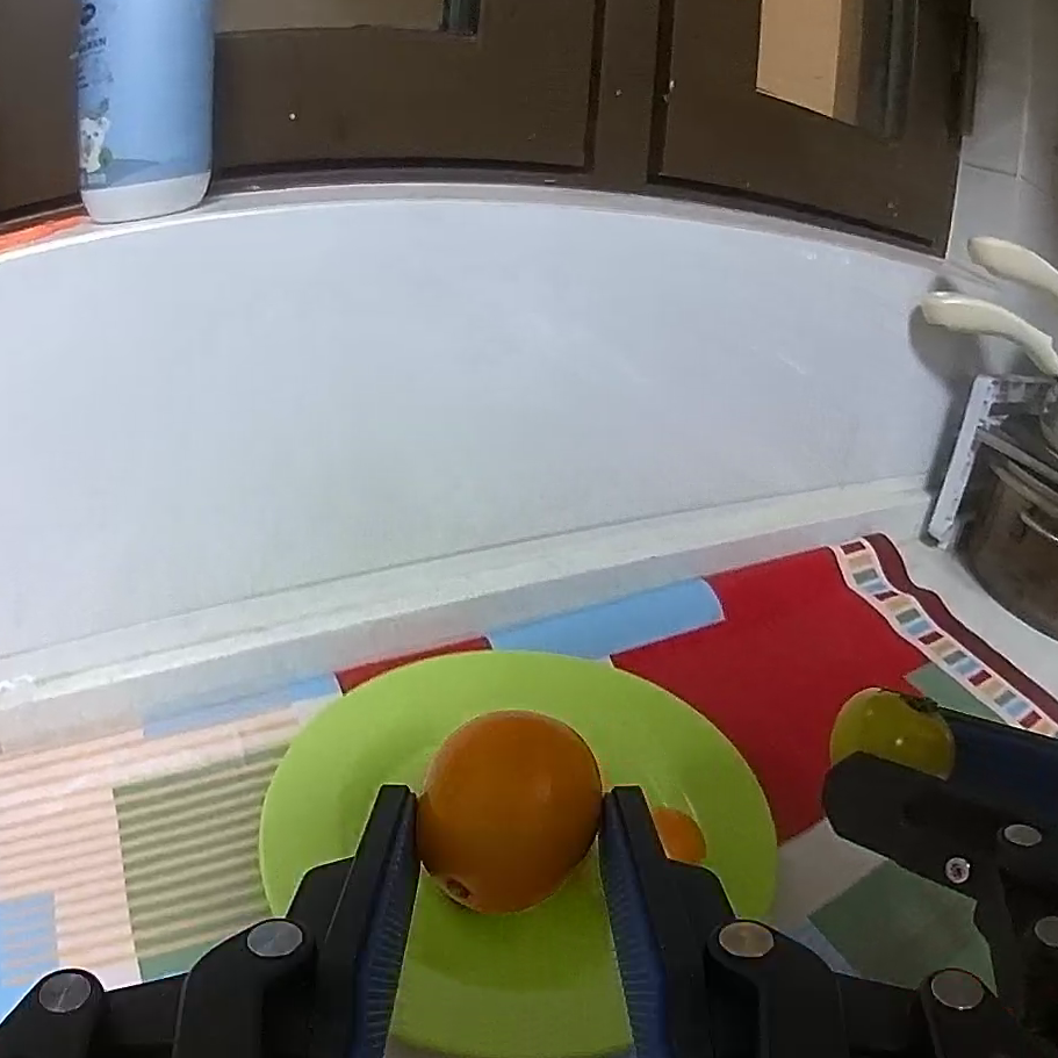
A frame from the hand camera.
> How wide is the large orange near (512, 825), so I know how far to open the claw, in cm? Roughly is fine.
Around 3 cm.
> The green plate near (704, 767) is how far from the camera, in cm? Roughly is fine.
Around 32 cm.
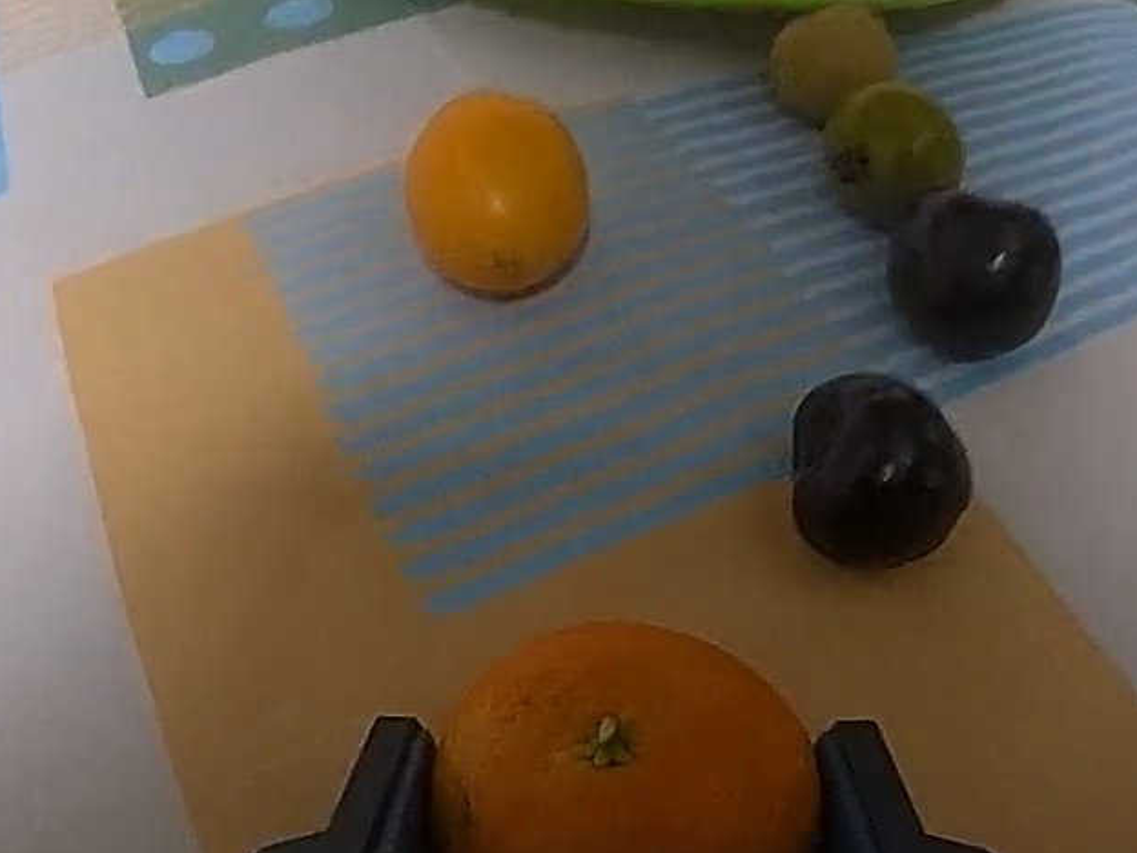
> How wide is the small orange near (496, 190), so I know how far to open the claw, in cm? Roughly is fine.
Around 3 cm.
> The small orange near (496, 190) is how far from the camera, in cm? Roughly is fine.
Around 18 cm.
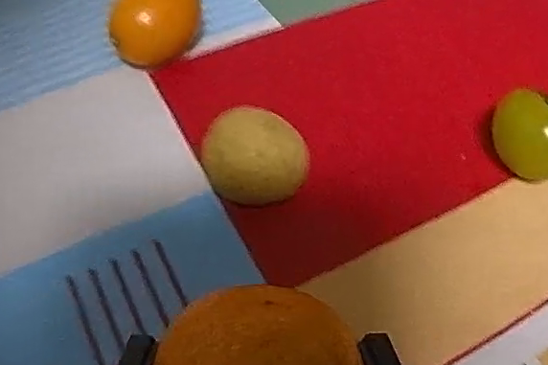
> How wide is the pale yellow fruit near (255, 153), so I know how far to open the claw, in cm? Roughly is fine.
Around 3 cm.
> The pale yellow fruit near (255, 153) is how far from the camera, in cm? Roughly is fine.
Around 16 cm.
